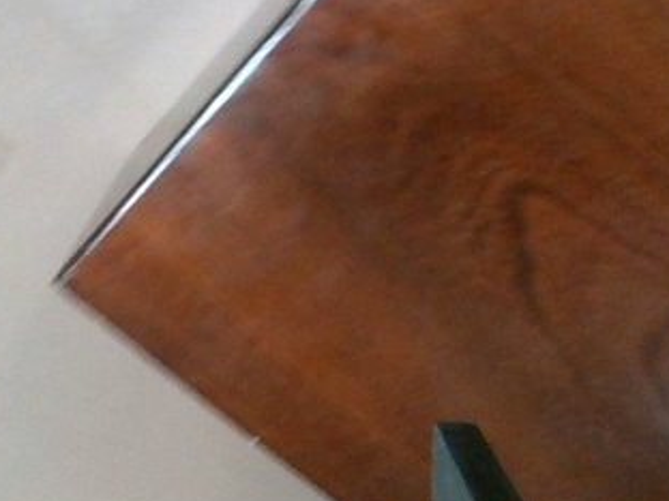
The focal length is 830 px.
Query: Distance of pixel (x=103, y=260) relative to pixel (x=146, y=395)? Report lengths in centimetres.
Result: 28.1 centimetres
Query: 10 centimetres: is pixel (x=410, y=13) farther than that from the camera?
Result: Yes
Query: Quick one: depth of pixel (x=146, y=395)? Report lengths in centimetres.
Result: 60.0 centimetres
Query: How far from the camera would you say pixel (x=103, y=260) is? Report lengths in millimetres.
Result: 340 millimetres
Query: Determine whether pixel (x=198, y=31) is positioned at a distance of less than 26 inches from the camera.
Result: Yes
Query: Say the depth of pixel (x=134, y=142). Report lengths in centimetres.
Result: 53.3 centimetres
